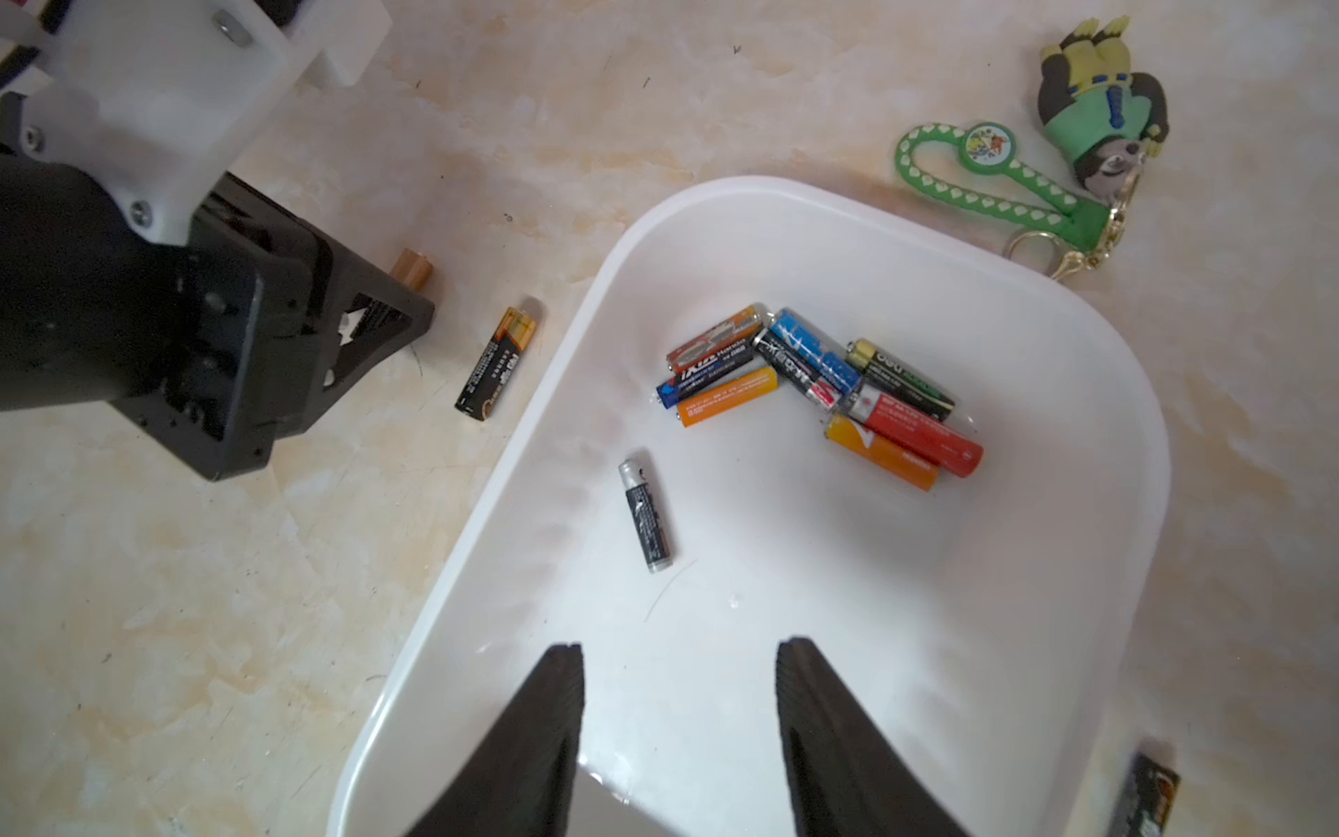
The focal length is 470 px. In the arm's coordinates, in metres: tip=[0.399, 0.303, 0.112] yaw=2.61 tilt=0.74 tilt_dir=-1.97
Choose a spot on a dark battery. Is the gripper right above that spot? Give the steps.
Dark battery: pixel (495, 367)
Going straight down, the gripper lands at: (705, 617)
Offset right in the image ≈ -0.092 m
Offset up in the image ≈ 0.098 m
Image right, in the arm's axes = (cos(yaw), sin(yaw)) = (cos(2.61), sin(2.61)) = (-0.862, 0.507)
Image up, in the arm's axes = (-sin(yaw), cos(yaw)) = (-0.507, -0.862)
Move = offset right * image right + offset up * image up = -0.092 * (-0.862, 0.507) + 0.098 * (-0.507, -0.862) = (0.030, -0.131) m
Target = tip + move = (0.399, 0.303) + (0.030, -0.131) = (0.429, 0.172) m
Length of the move = sqrt(0.030^2 + (-0.131)^2) = 0.134 m
Lined up (within 0.02 m)? 0.134 >= 0.02, so no
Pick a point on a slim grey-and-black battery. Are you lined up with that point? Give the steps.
Slim grey-and-black battery: pixel (634, 480)
Going straight down, the gripper lands at: (705, 617)
Offset right in the image ≈ -0.029 m
Offset up in the image ≈ 0.051 m
Image right, in the arm's axes = (cos(yaw), sin(yaw)) = (cos(2.61), sin(2.61)) = (-0.862, 0.507)
Image up, in the arm's axes = (-sin(yaw), cos(yaw)) = (-0.507, -0.862)
Move = offset right * image right + offset up * image up = -0.029 * (-0.862, 0.507) + 0.051 * (-0.507, -0.862) = (-0.001, -0.059) m
Target = tip + move = (0.399, 0.303) + (-0.001, -0.059) = (0.398, 0.244) m
Length of the move = sqrt((-0.001)^2 + (-0.059)^2) = 0.059 m
Lined up (within 0.02 m)? 0.059 >= 0.02, so no
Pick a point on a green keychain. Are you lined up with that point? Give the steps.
Green keychain: pixel (1099, 102)
Going straight down, the gripper lands at: (705, 617)
Offset right in the image ≈ 0.164 m
Offset up in the image ≈ 0.189 m
Image right, in the arm's axes = (cos(yaw), sin(yaw)) = (cos(2.61), sin(2.61)) = (-0.862, 0.507)
Image up, in the arm's axes = (-sin(yaw), cos(yaw)) = (-0.507, -0.862)
Move = offset right * image right + offset up * image up = 0.164 * (-0.862, 0.507) + 0.189 * (-0.507, -0.862) = (-0.237, -0.080) m
Target = tip + move = (0.399, 0.303) + (-0.237, -0.080) = (0.162, 0.223) m
Length of the move = sqrt((-0.237)^2 + (-0.080)^2) = 0.250 m
Lined up (within 0.02 m)? 0.250 >= 0.02, so no
